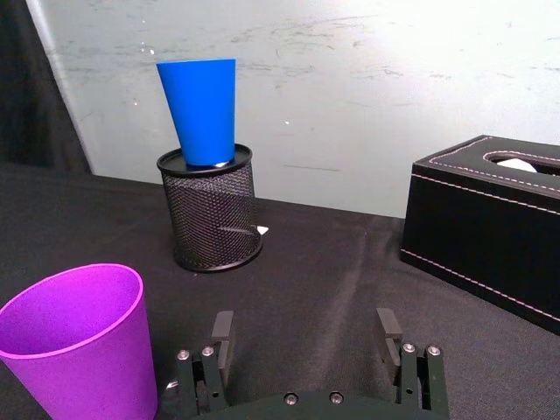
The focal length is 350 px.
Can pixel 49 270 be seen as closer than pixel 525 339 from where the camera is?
No

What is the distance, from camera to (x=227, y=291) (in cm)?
28.9

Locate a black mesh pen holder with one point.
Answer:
(211, 211)

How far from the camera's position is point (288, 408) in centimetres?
10.2

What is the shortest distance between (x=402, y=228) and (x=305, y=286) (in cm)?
14.6

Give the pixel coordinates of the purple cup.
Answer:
(74,341)

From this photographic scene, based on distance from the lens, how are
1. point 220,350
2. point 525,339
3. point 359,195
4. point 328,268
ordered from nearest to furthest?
point 220,350
point 525,339
point 328,268
point 359,195

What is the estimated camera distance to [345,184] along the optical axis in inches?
27.56

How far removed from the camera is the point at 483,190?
0.791 ft

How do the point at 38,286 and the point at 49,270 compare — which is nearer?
the point at 38,286

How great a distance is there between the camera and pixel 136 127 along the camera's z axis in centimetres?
88.5

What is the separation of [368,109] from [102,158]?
77.5 cm

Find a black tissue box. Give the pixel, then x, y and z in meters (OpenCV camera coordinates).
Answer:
(490, 220), at (0.151, 0.007, 0.244)

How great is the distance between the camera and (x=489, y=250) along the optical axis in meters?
0.252

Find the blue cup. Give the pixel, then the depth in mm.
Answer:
(199, 109), 267 mm

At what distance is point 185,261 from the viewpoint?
0.324 metres

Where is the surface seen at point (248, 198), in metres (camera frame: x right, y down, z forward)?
(-0.028, -0.011, 0.312)

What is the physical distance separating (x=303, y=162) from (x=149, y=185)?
32.1 centimetres

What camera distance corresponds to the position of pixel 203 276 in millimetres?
311

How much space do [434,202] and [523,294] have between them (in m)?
0.089

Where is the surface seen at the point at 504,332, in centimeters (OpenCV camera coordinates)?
(15.5, 8.4, 23.5)
